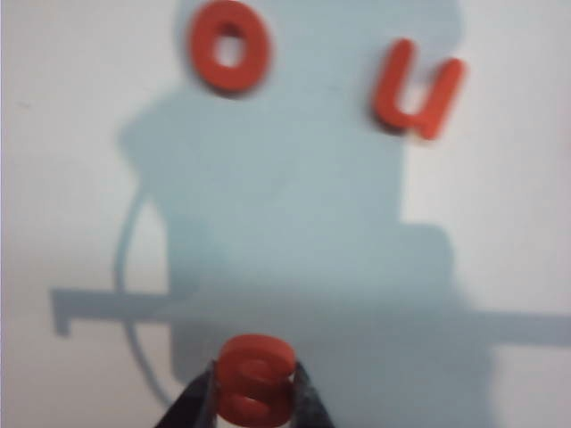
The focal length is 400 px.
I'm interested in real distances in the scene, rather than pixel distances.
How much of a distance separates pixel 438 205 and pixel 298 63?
6.0cm

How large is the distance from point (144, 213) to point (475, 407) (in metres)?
0.13

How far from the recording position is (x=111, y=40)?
12.3cm

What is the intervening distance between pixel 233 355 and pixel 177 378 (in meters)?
0.07

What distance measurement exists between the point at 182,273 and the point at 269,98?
0.212 feet

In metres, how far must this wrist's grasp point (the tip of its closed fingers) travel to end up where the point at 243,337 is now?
0.008

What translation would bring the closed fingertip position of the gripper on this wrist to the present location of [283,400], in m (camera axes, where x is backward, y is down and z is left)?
(0.000, 0.007, -0.007)

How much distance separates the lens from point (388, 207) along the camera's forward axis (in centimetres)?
12.7

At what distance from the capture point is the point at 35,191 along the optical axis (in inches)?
5.33

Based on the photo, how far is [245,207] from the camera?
0.13 meters

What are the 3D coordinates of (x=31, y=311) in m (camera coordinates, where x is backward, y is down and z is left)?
(-0.145, 0.035, 0.092)

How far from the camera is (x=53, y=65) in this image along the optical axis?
0.13 meters

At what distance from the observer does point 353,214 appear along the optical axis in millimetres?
128

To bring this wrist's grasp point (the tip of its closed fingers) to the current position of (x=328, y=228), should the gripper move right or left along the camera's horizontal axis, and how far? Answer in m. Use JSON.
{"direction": "right", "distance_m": 0.021}

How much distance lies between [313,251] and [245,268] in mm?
24

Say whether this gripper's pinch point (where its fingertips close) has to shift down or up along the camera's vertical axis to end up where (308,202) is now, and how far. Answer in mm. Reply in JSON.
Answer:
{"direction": "up", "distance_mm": 40}

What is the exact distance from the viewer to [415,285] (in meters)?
0.13

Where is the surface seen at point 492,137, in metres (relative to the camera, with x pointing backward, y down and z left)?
(-0.120, -0.022, -0.059)

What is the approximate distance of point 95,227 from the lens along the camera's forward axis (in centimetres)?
13.6

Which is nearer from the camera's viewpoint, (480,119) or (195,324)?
(480,119)

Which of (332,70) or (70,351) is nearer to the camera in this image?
(332,70)

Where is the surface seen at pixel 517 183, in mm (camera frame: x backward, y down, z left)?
(-122, -9, -68)

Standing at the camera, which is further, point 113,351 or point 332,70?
point 113,351

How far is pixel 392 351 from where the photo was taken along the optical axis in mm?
137

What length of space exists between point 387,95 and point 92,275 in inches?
4.46
